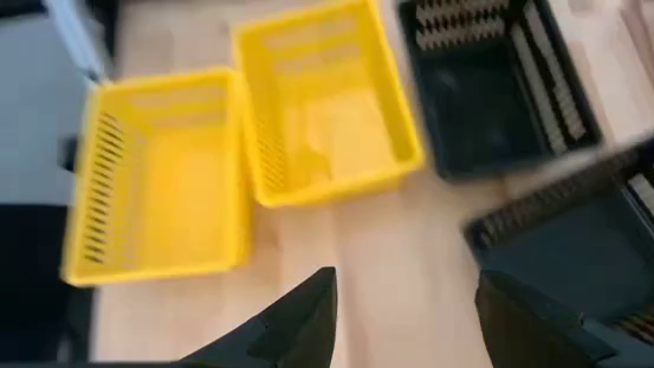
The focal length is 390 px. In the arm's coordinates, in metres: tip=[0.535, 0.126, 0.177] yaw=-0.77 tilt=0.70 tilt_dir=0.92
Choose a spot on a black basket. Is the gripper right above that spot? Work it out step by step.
Black basket: at (627, 238)
Going straight down, the gripper lands at: (416, 322)
Gap right in the picture ≈ 0.159 m
Gap up in the picture ≈ 0.060 m
Picture right, in the arm's axes = (cos(yaw), sin(yaw)) = (cos(-0.77), sin(-0.77)) = (0.718, -0.696)
Picture up, in the arm's axes = (-sin(yaw), cos(yaw)) = (0.696, 0.718)
Move = gap right × picture right + gap up × picture up = 0.159 × (0.718, -0.696) + 0.060 × (0.696, 0.718) = (0.156, -0.068) m
Target = tip + move = (0.535, 0.126) + (0.156, -0.068) = (0.691, 0.058) m
Length of the move = √(0.156² + (-0.068)²) = 0.170 m
Lined up (within 0.02 m)? 0.170 ≥ 0.02, so no
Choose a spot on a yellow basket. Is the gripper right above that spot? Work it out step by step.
Yellow basket: at (159, 217)
Going straight down, the gripper lands at: (416, 322)
Gap right in the picture ≈ -0.212 m
Gap up in the picture ≈ 0.085 m
Picture right, in the arm's axes = (cos(yaw), sin(yaw)) = (cos(-0.77), sin(-0.77)) = (0.718, -0.696)
Picture up, in the arm's axes = (-sin(yaw), cos(yaw)) = (0.696, 0.718)
Move = gap right × picture right + gap up × picture up = -0.212 × (0.718, -0.696) + 0.085 × (0.696, 0.718) = (-0.093, 0.209) m
Target = tip + move = (0.535, 0.126) + (-0.093, 0.209) = (0.442, 0.335) m
Length of the move = √((-0.093)² + 0.209²) = 0.229 m
Lined up (within 0.02 m)? 0.229 ≥ 0.02, so no
